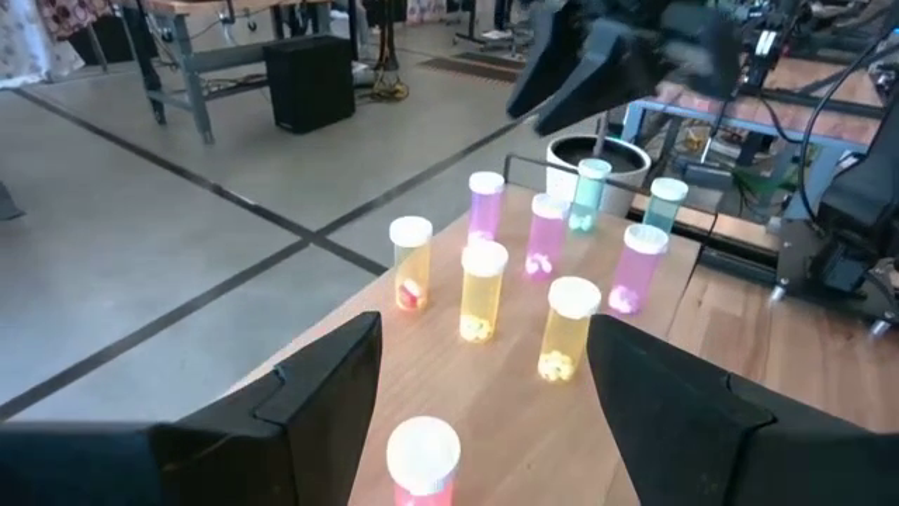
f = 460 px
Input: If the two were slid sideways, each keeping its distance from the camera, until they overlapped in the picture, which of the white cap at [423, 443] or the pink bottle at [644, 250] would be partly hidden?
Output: the pink bottle
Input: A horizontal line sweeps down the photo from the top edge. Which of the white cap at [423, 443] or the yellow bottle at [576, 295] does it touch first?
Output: the yellow bottle
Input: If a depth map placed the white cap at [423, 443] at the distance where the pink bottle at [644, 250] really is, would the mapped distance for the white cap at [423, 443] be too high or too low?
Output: too high
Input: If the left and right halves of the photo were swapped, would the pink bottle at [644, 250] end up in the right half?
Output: no
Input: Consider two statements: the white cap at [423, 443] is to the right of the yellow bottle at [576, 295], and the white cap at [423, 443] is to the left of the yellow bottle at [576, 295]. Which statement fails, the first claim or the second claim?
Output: the first claim
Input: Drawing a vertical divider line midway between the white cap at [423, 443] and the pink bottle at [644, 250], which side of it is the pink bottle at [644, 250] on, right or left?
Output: right
